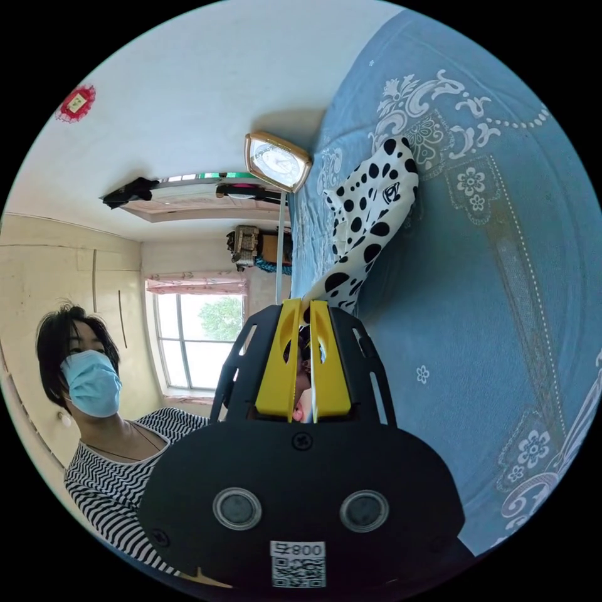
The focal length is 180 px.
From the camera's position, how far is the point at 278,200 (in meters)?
1.609

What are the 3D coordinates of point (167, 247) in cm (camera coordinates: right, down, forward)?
(-337.9, -144.8, 348.0)

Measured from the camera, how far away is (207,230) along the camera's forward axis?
3.127 m

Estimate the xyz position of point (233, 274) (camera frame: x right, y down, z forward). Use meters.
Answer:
(-1.689, -0.758, 4.037)

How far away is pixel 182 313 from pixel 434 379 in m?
5.280

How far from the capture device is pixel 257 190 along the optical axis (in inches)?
58.16

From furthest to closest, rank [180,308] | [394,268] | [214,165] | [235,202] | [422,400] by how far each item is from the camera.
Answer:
[180,308]
[235,202]
[214,165]
[394,268]
[422,400]

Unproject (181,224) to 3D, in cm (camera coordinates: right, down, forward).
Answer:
(-226.4, -151.2, 260.9)

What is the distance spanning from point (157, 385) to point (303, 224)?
6.188 metres

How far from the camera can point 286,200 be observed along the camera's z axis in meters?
1.508

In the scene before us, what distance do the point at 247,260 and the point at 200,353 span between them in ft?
10.914

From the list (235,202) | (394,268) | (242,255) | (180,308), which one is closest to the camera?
(394,268)

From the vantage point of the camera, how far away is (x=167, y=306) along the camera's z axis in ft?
13.296

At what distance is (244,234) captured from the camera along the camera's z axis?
9.795ft

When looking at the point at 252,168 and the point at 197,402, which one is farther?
the point at 197,402

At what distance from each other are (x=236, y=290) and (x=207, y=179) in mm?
3042

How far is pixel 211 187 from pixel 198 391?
5.701 metres

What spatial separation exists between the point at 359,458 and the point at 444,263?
11.64 inches

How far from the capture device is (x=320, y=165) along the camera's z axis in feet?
2.601

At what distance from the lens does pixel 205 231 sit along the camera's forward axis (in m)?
3.199

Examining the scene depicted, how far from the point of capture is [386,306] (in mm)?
364

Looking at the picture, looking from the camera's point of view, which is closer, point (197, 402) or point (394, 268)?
point (394, 268)
